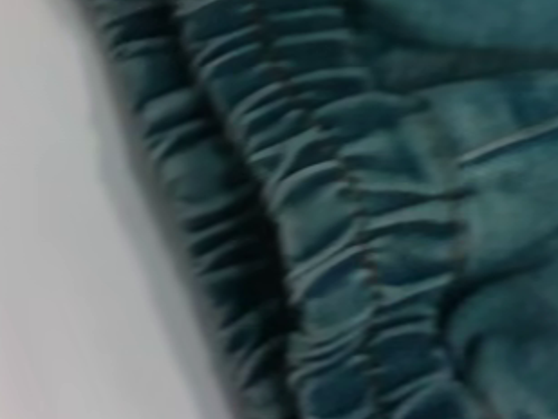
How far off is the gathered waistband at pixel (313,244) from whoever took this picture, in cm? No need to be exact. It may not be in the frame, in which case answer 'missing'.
22 cm.
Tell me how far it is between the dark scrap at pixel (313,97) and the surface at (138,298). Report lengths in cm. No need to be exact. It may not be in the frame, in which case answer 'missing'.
missing
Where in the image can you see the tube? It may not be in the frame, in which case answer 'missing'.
missing
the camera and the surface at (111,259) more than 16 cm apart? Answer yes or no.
Yes.
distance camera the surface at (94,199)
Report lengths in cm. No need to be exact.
22 cm.
